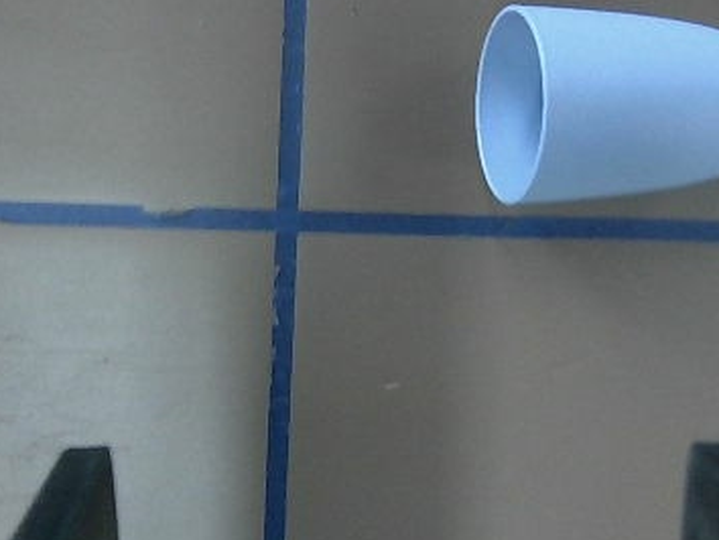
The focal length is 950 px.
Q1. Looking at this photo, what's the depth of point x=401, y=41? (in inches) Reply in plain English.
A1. Point x=401, y=41 is at a depth of 16.3in.

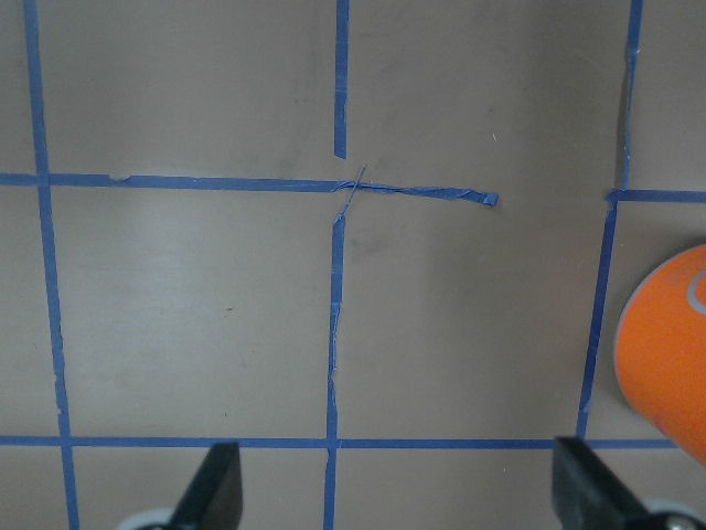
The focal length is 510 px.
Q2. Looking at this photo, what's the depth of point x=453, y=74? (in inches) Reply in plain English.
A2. Point x=453, y=74 is at a depth of 16.4in.

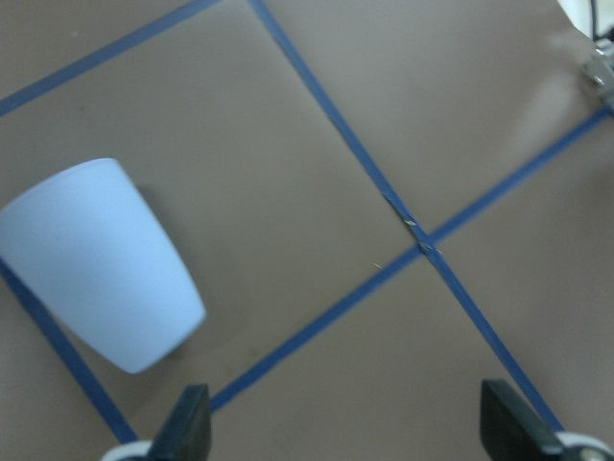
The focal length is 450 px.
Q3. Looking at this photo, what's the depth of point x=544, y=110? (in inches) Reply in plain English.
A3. Point x=544, y=110 is at a depth of 15.0in.

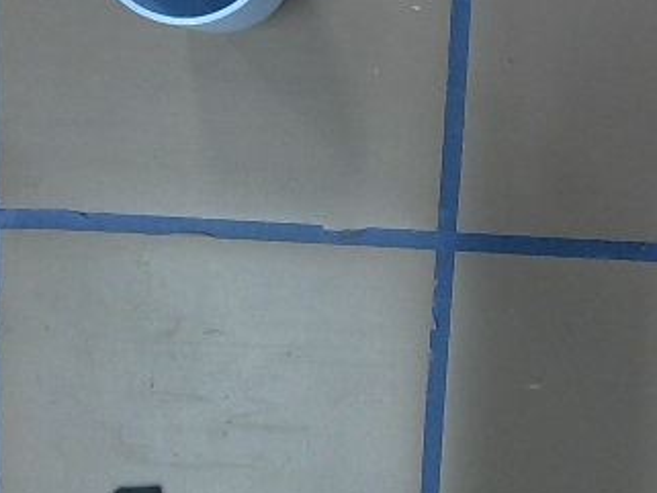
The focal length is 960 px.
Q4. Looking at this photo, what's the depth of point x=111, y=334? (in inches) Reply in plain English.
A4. Point x=111, y=334 is at a depth of 20.2in.

